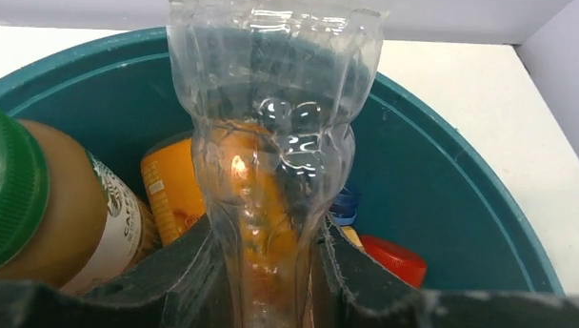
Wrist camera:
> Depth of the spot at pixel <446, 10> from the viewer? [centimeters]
64.0 centimeters
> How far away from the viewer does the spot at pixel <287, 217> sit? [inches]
4.6 inches
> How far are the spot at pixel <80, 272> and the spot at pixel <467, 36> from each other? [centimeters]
76.2 centimeters
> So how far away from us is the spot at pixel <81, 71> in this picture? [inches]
5.9 inches
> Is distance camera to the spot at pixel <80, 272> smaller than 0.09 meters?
No
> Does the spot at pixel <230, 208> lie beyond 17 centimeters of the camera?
No
